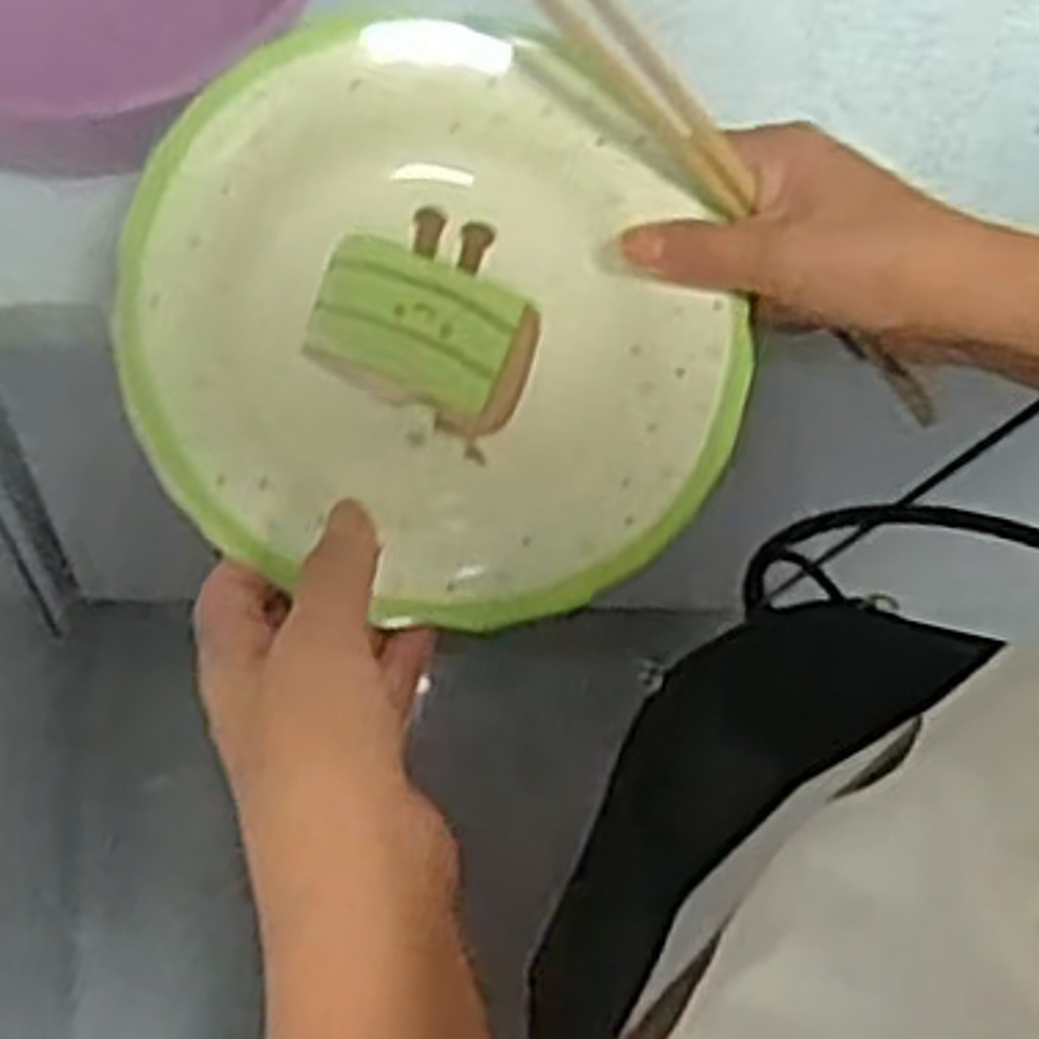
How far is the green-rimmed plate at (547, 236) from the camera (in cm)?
53.3
